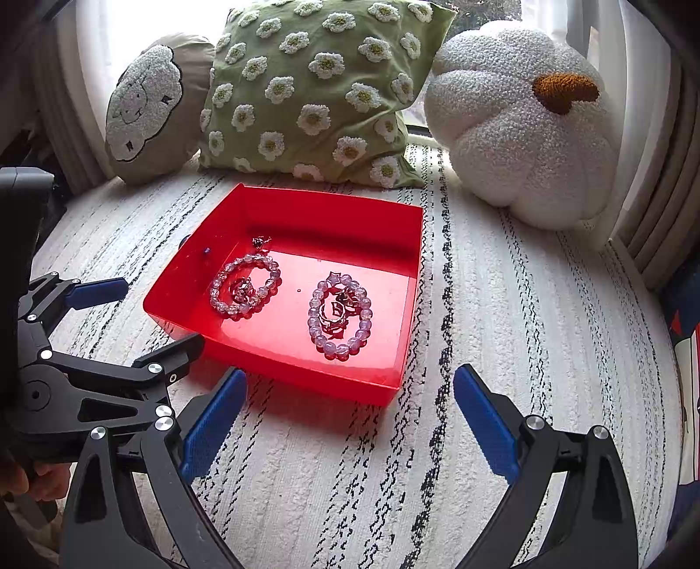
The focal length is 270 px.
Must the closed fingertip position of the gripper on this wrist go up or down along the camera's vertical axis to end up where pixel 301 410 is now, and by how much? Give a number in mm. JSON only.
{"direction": "down", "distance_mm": 52}

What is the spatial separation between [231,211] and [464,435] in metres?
0.308

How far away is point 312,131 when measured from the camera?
0.315 m

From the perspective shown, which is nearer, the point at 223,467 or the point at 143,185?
the point at 223,467

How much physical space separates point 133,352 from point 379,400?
0.244 meters

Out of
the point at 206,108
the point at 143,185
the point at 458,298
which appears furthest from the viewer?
the point at 143,185

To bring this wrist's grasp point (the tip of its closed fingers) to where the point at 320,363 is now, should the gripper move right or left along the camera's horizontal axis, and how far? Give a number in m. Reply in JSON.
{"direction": "left", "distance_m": 0.023}

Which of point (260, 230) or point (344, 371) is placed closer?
point (344, 371)

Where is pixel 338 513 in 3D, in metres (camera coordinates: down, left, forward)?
(0.151, 0.007, 0.138)

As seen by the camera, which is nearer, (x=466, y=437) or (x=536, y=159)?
(x=466, y=437)

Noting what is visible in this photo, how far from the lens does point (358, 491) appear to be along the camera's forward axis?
0.148 meters

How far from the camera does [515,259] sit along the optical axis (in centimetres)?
28.2

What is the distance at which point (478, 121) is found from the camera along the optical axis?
0.266m

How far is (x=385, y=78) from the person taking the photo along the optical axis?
0.931 ft

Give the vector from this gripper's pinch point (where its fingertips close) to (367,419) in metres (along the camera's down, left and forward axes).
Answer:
(0.058, -0.013, 0.053)

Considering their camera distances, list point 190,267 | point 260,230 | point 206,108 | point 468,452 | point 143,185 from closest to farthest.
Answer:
point 468,452 < point 190,267 < point 260,230 < point 206,108 < point 143,185

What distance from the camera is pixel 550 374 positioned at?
19.2cm

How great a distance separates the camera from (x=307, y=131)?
31.6 centimetres

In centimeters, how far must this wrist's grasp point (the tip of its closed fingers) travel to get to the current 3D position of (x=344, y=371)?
7.8

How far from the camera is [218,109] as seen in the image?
33.3 cm

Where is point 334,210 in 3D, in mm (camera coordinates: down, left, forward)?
(-84, 15, 270)

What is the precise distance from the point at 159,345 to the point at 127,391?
0.154m

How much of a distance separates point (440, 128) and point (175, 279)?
38.4cm

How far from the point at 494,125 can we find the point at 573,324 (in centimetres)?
25.5

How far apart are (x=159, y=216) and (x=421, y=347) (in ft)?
1.392

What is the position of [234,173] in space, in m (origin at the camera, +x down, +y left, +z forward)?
(-0.207, 0.199, 0.411)

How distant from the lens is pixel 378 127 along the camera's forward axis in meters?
0.315
